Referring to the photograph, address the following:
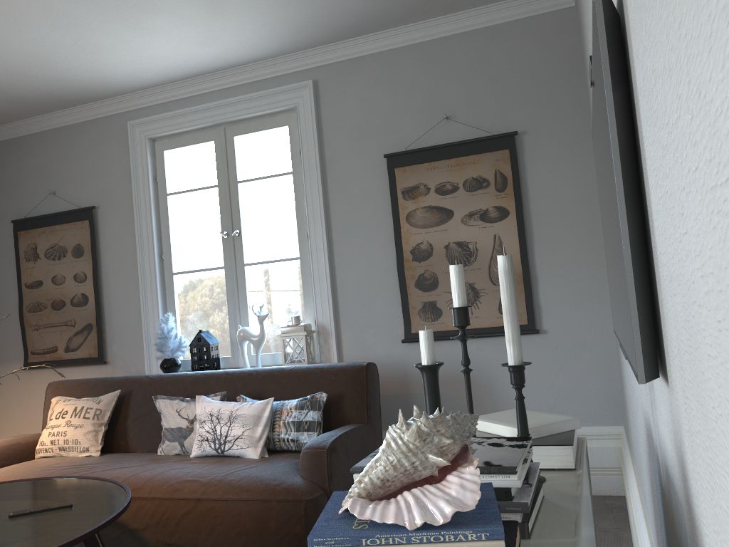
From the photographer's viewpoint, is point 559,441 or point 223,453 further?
point 223,453

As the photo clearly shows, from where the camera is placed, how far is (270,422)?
3130 millimetres

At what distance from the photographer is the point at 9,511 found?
231cm

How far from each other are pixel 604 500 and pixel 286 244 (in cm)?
236

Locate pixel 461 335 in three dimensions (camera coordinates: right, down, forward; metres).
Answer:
(0.18, 0.12, 1.18)

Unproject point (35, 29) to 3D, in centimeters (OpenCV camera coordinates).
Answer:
(-175, -128, 336)

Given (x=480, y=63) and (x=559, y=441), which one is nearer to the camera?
(x=559, y=441)

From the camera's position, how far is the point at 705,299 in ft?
1.73

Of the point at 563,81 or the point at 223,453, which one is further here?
the point at 563,81

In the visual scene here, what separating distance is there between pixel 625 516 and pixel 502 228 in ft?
5.17

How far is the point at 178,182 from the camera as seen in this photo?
14.4ft

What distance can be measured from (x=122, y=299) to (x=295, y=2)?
2405 mm

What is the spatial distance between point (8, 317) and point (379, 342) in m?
3.00

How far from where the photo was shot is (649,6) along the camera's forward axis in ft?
2.17

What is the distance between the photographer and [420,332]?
1.29 metres

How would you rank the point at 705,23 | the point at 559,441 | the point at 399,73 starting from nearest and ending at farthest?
1. the point at 705,23
2. the point at 559,441
3. the point at 399,73

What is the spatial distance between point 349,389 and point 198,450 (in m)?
0.80

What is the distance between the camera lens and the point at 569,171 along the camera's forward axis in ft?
11.4

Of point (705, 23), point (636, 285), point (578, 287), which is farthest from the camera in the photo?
point (578, 287)

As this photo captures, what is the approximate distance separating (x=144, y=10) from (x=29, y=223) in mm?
2242

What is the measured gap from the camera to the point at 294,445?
121 inches

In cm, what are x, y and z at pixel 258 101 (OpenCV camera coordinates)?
(-70, -110, 412)

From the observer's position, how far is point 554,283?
3.49 m
